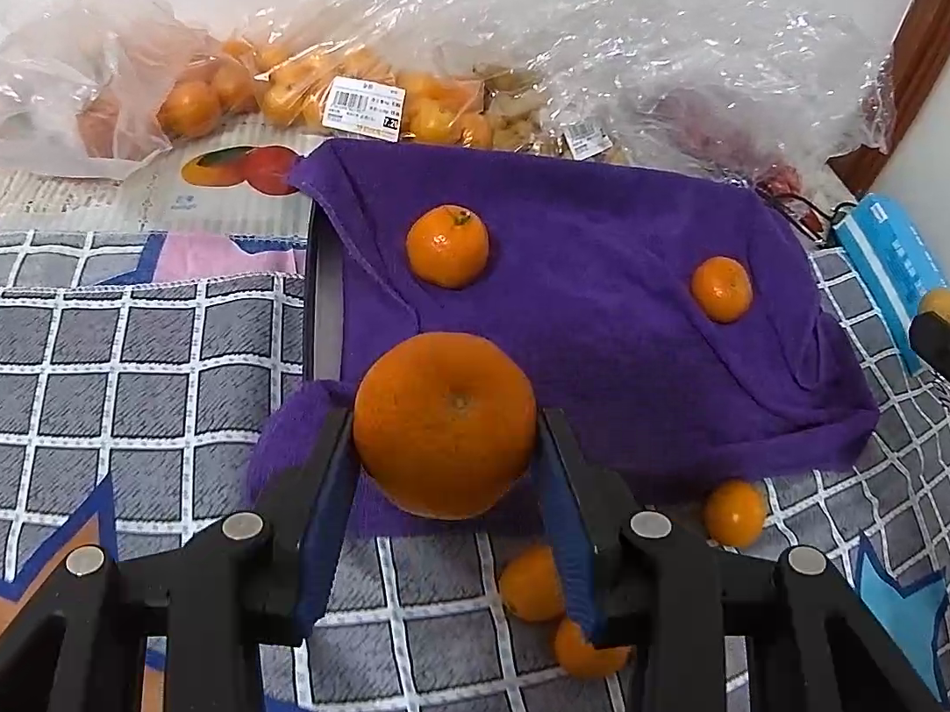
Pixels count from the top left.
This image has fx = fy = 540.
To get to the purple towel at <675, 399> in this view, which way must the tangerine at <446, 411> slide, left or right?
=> right
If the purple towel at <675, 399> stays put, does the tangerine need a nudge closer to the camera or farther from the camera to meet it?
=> farther
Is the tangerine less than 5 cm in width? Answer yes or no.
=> yes
